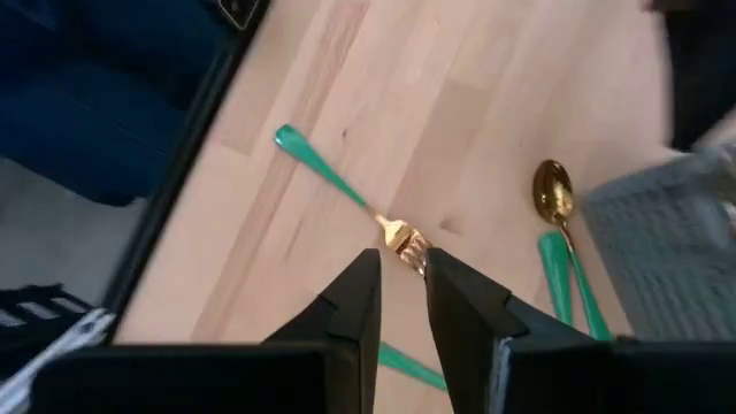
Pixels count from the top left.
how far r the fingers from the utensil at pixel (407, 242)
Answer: approximately 0.219 m
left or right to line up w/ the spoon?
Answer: right
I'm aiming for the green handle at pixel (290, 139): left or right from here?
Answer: left
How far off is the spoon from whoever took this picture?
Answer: approximately 0.314 m
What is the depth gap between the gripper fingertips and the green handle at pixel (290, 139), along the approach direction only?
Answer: approximately 0.249 m
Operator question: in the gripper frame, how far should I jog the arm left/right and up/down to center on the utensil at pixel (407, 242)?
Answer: 0.024 m right and 0.089 m down
